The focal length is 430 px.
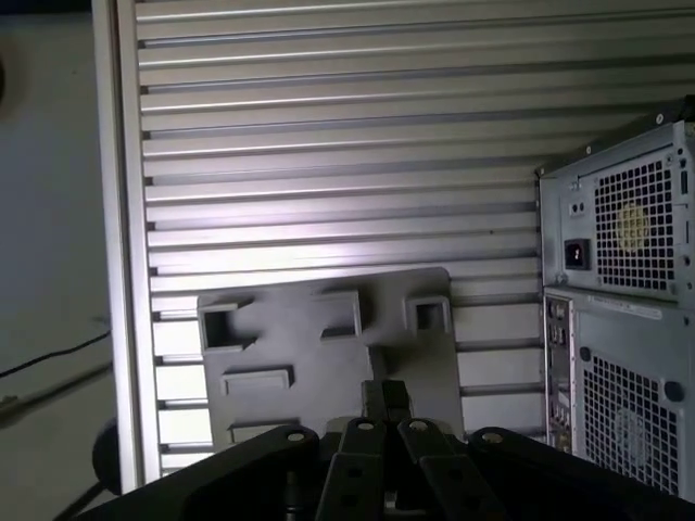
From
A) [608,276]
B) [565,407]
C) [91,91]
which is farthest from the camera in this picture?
[91,91]

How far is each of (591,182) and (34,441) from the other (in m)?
1.503

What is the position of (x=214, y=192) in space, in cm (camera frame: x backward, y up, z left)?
(-37.4, 6.3, 11.6)

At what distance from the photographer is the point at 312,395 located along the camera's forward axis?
0.367 m

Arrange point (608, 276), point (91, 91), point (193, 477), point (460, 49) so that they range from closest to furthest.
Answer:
1. point (193, 477)
2. point (608, 276)
3. point (460, 49)
4. point (91, 91)

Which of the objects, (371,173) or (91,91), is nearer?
(371,173)

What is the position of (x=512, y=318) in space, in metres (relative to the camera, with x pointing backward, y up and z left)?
(-0.370, -0.046, -0.142)

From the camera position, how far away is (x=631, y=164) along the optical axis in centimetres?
25.8

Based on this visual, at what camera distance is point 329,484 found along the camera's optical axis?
0.086 metres

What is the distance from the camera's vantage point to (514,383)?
0.373 meters

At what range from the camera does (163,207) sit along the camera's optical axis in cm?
37.5

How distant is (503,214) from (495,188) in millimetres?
23

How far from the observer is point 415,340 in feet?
1.202

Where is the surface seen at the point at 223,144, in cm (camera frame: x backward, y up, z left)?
(-37.2, 10.4, 10.8)

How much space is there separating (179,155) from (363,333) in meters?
0.222

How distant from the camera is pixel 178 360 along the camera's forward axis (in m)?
0.380

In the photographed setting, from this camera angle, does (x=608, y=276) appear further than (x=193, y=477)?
Yes

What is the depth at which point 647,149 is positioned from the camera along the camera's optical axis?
0.789 ft

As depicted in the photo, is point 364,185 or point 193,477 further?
point 364,185

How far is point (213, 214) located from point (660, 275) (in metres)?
0.327

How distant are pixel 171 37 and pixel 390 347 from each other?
1.079ft

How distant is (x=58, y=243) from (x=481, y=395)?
4.036ft

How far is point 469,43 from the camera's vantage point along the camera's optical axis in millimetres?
361
